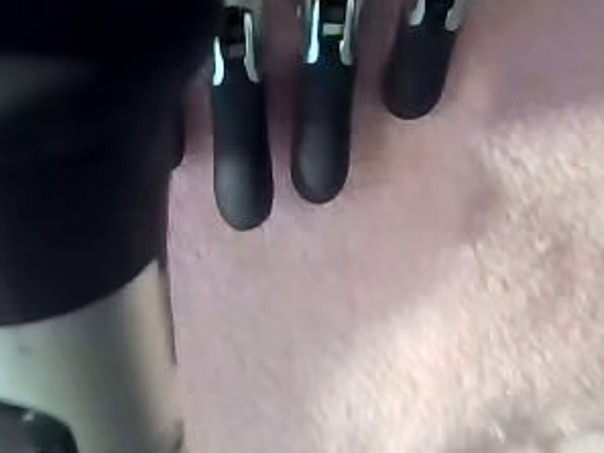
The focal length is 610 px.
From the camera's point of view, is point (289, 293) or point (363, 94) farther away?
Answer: Point (289, 293).
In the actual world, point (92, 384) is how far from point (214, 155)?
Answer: 87 mm.
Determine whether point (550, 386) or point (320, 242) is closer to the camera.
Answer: Point (320, 242).
